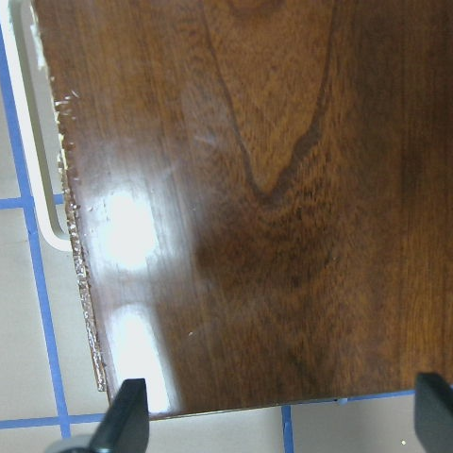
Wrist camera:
The handle lies roughly 25.2cm from the fingertips.
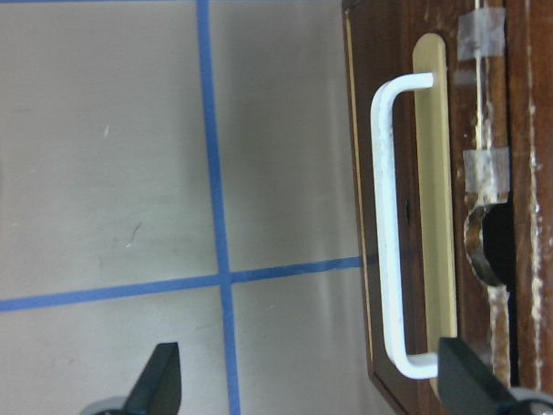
The handle located at (413, 365) lies roughly 10.5cm from the fingertips.
